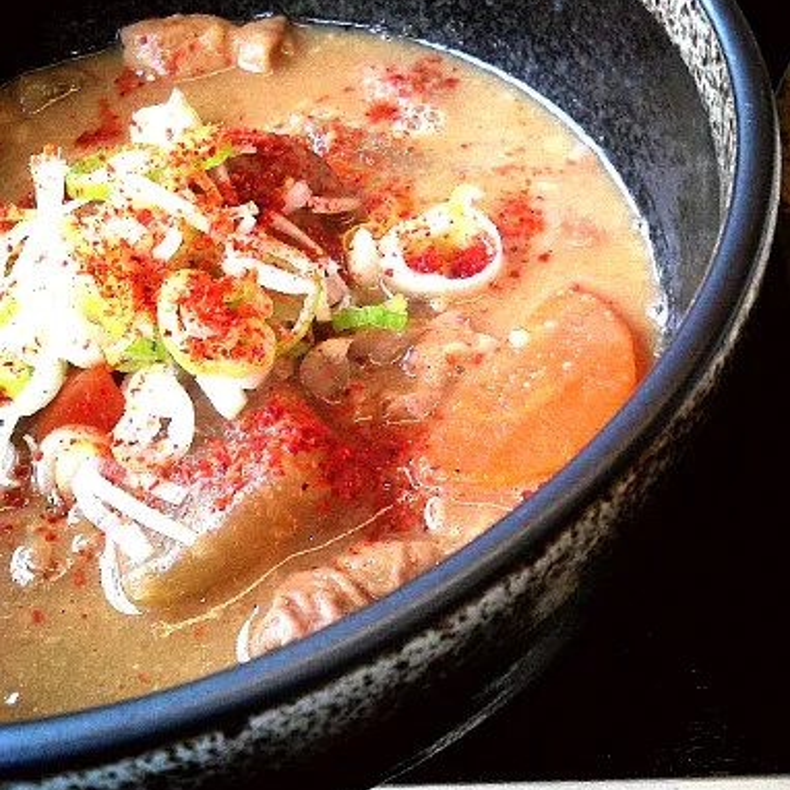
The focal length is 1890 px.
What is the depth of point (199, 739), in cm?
20.9
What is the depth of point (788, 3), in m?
0.390
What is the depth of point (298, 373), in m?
0.305
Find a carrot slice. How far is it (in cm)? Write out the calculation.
Pixel: (536, 396)
Edges: (439, 480), (621, 319)
Span in the image = √((621 - 439)² + (480 - 319)²) = 243 px
Real span ≈ 3.9 cm
Distance = focal length · real span / span in the image = 1890 · 3.9 / 243 = 30.3 cm
